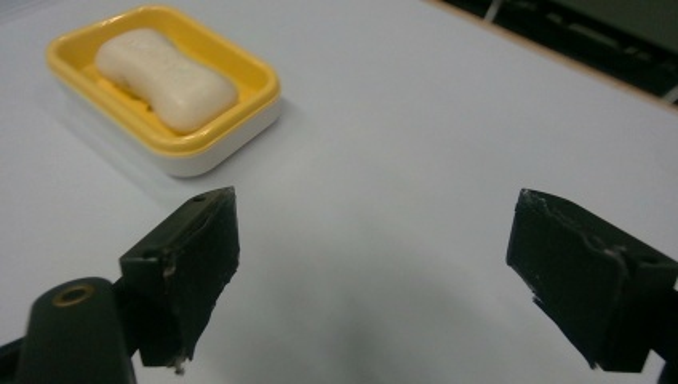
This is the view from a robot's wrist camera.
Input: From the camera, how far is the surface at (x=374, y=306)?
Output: 18.6 cm
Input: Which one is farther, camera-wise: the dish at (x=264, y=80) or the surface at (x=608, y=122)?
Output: the surface at (x=608, y=122)
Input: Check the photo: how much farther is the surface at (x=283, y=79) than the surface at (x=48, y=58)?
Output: 7.4 cm
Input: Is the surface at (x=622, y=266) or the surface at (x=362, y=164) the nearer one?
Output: the surface at (x=622, y=266)
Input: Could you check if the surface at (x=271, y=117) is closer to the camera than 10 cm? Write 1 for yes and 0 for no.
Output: 0
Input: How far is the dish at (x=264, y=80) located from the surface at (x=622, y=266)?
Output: 21.4 cm
